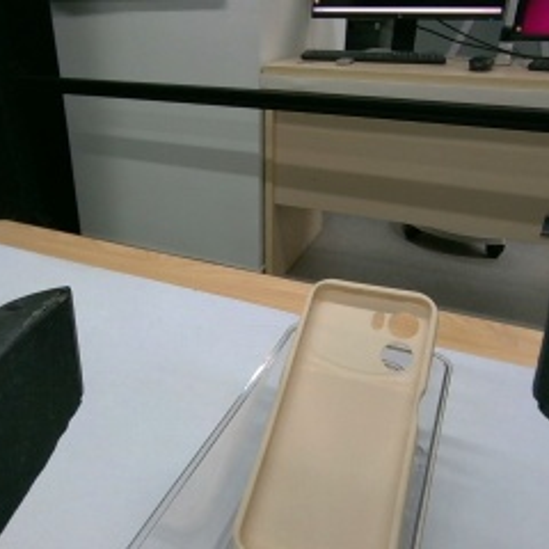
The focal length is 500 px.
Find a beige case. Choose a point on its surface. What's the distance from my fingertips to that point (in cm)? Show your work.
Where the fingertips would meet: at (303, 302), depth ~ 11.2 cm
Beige case: at (330, 474), depth ~ 26.1 cm
Forward = object depth - fingertip depth = 26.1 - 11.2 = 14.9 cm
Right of the fingertips ~ 2.6 cm
Down from the fingertips ~ 9.9 cm
Total distance = sqrt(forward**2 + right**2 + down**2) = sqrt(14.9**2 + 2.6**2 + 9.9**2) = 18.1 cm
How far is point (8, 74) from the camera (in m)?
1.387
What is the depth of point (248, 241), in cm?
169.8
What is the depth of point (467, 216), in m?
1.392
